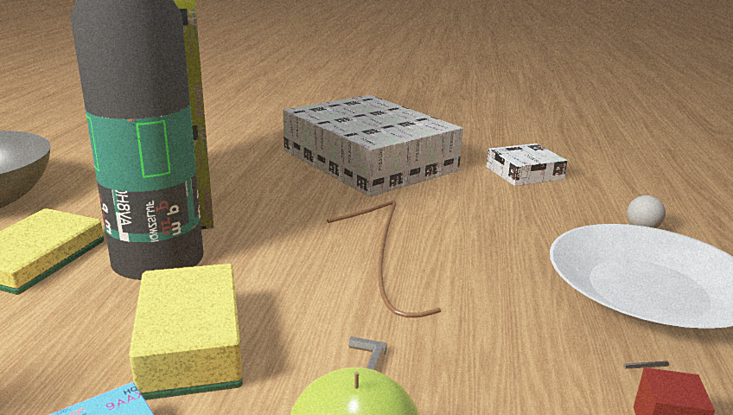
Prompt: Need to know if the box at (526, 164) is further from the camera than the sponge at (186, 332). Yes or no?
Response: yes

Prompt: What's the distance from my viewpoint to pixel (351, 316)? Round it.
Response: 21 inches

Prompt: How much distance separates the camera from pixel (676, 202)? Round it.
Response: 31 inches

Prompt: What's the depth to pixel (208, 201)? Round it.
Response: 26 inches

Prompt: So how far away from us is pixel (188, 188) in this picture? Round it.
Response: 23 inches

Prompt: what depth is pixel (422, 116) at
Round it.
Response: 34 inches

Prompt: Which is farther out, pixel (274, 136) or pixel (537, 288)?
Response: pixel (274, 136)

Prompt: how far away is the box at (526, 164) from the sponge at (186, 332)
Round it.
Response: 20 inches

